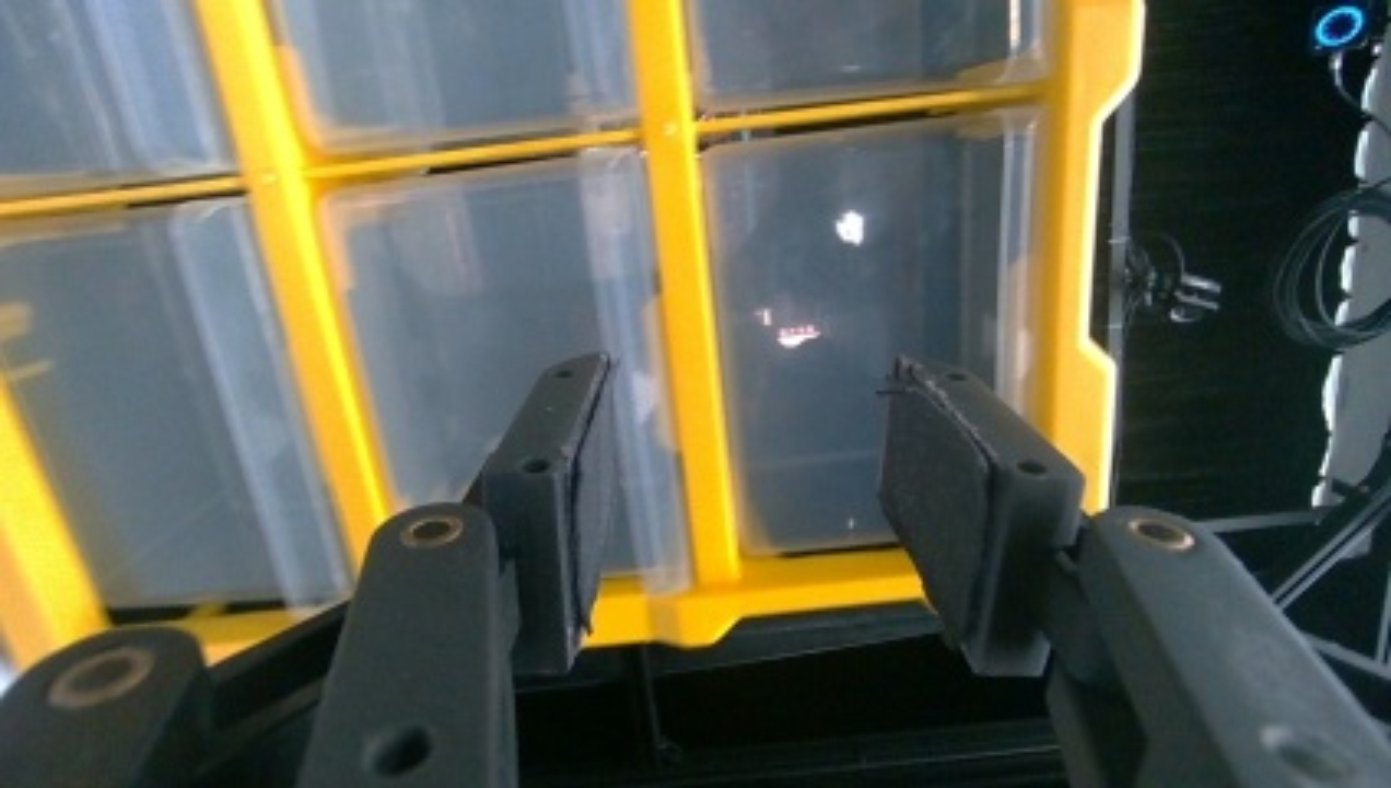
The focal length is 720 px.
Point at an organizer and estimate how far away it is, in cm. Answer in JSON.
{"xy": [871, 261], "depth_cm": 18.2}
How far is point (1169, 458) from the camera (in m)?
2.019
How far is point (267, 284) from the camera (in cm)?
17.8
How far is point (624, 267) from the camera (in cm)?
17.7
